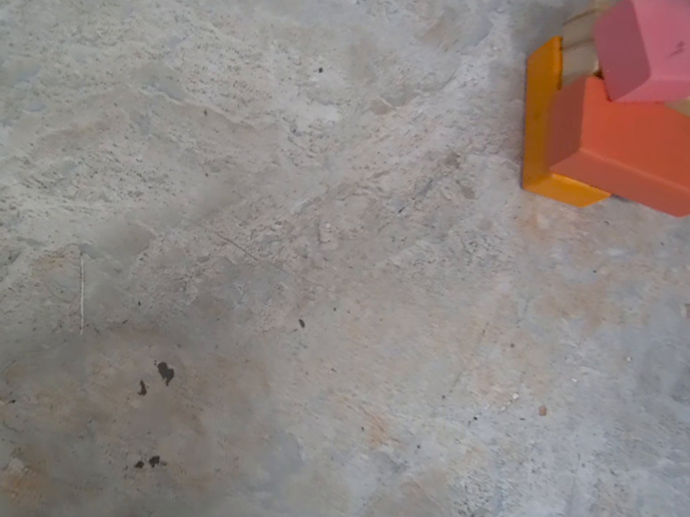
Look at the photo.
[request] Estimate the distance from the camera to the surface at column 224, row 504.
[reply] around 5.6 in
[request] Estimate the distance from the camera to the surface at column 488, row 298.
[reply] around 8.0 in
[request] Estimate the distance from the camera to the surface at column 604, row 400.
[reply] around 8.6 in
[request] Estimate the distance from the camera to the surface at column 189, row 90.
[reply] around 6.6 in
